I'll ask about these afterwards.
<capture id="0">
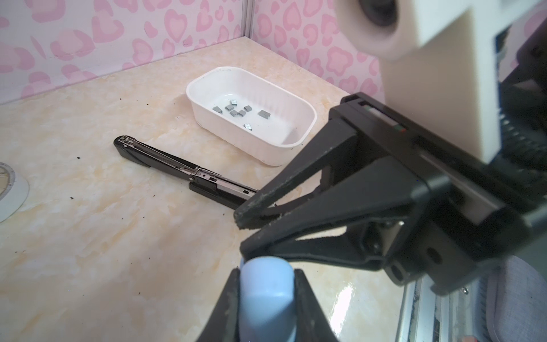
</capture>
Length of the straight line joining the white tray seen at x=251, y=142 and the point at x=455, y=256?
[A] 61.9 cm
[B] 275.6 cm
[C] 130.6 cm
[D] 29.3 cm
[D]
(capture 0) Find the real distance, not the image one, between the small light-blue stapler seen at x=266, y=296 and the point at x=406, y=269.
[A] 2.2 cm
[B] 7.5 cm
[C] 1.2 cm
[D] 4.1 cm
[B]
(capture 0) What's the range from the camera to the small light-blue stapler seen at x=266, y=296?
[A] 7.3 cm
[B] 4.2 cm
[A]
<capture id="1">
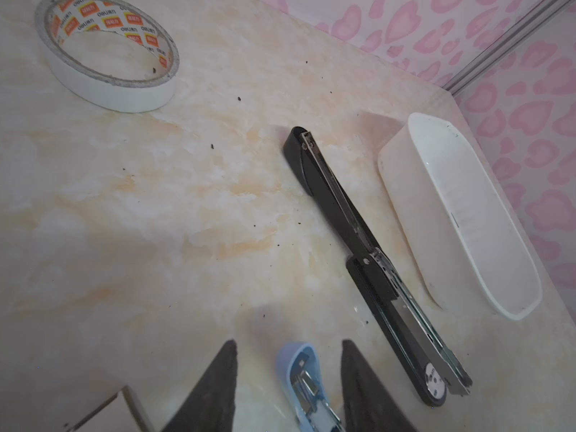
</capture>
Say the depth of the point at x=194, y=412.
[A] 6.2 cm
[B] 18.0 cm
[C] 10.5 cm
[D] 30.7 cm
[A]
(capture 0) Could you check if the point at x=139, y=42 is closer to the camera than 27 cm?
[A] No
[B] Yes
[A]
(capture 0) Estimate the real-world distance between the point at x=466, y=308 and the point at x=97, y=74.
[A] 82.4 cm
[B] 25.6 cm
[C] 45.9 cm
[A]
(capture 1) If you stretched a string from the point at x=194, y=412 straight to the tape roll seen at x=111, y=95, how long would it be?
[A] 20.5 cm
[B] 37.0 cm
[A]
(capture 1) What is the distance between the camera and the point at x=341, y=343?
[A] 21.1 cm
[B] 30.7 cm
[A]
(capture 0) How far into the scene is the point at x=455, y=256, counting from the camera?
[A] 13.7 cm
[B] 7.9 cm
[B]
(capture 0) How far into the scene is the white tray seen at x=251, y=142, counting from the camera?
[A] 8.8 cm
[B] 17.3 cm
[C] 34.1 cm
[C]
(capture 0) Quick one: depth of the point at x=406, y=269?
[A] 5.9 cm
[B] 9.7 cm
[B]
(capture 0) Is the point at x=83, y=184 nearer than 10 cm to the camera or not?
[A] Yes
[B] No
[B]
